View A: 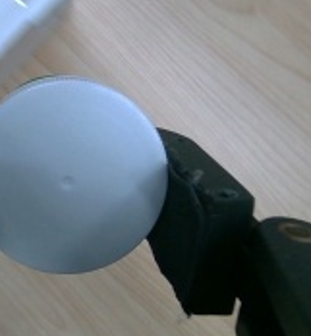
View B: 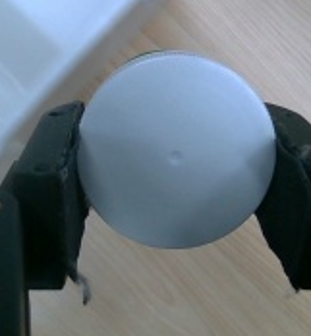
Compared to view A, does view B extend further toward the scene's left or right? left
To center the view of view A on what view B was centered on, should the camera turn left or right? left
